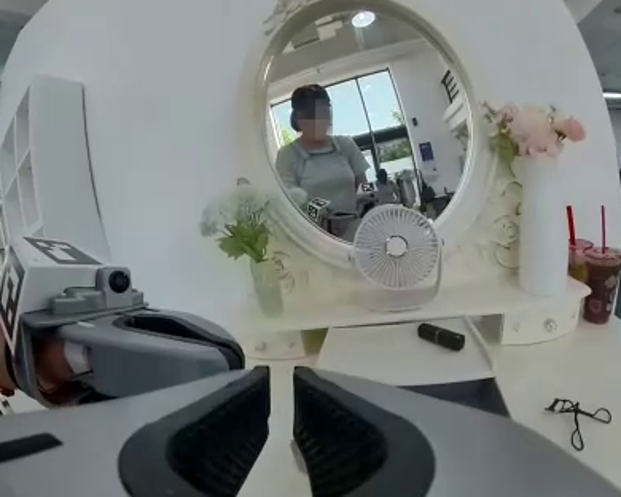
Input: Need depth of the black lipstick @ (x=443, y=338) from the camera. I need it in cm. Round it. Return JSON.
Output: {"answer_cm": 33}
Input: Give the range difference of pixel (x=107, y=94) relative to pixel (x=359, y=309). I need it in cm. Round it. Return JSON.
Output: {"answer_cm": 18}
Input: Who is nearer to the camera, pixel (x=309, y=414) or pixel (x=155, y=90)? Return JSON.
Output: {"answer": "pixel (x=309, y=414)"}
